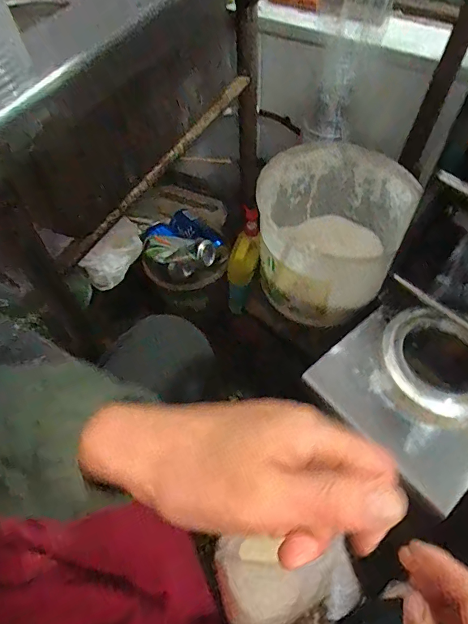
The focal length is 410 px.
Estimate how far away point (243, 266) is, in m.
0.95
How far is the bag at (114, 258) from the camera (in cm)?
88.6
